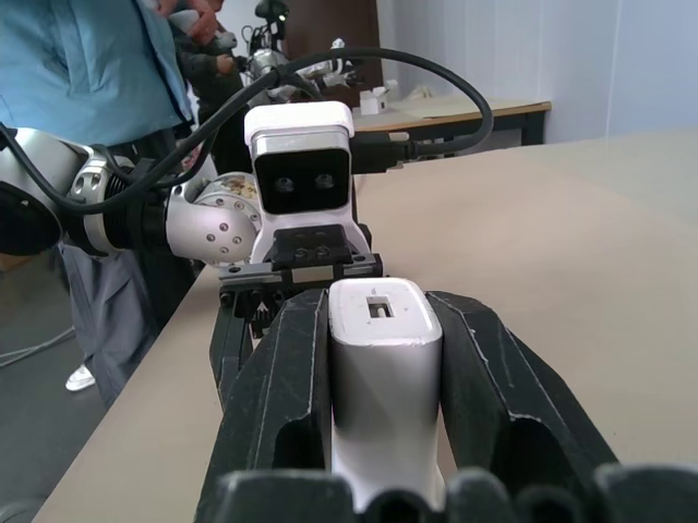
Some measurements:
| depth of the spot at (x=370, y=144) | 0.197 meters |
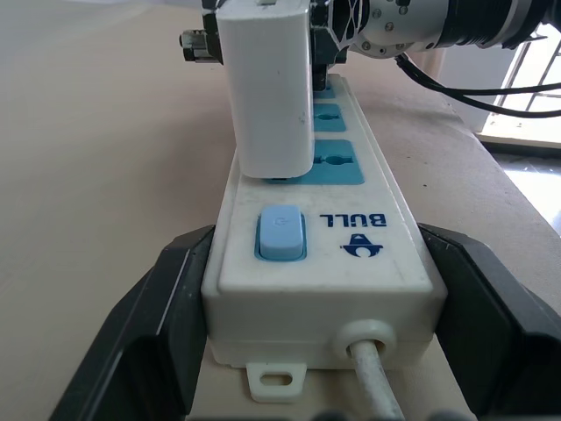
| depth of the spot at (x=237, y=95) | 0.092 meters |
